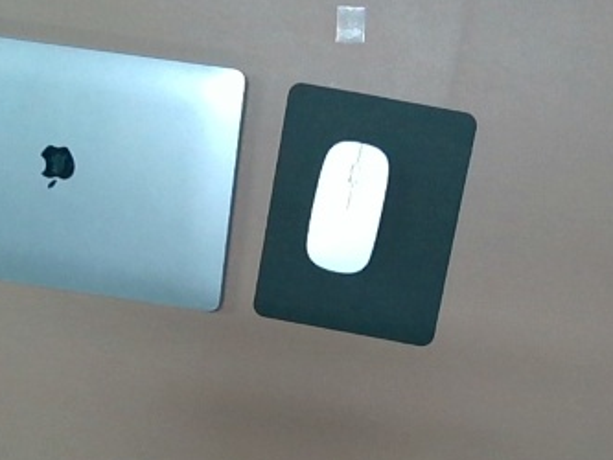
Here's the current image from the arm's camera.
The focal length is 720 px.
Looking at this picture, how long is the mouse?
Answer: 11cm
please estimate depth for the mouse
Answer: 62cm
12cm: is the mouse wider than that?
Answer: no
